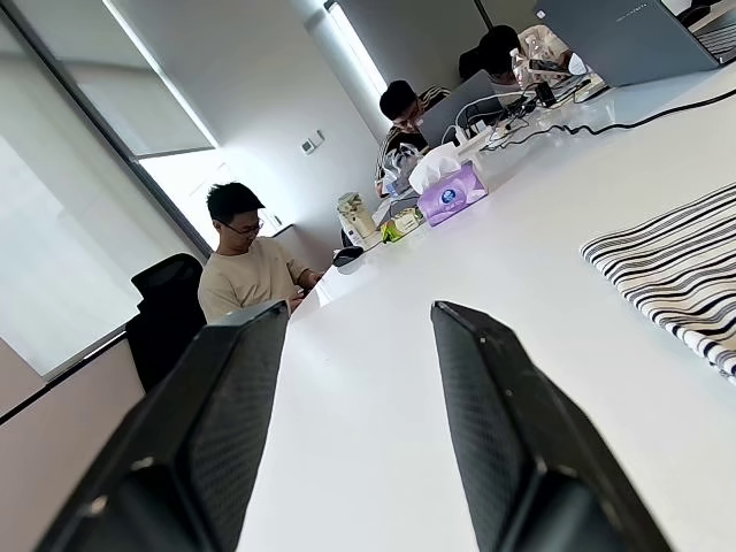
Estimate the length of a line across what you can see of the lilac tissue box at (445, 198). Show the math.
Physical size ≈ 12.2 cm
Edge pixels: (422, 212), (478, 178)
Apparent size = √((478 − 422)² + (212 − 178)²) = 66 px
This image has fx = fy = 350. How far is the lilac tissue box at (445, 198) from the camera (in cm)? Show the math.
Distance = focal length × physical size ÷ apparent size = 350 × 12.2 ÷ 66 = 64.7 cm
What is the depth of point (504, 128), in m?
1.297
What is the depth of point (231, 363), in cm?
6.6
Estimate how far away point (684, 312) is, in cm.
17.8
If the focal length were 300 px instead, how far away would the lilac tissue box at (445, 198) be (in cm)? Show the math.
Distance = focal length × physical size ÷ apparent size = 300 × 12.2 ÷ 66 = 55.5 cm
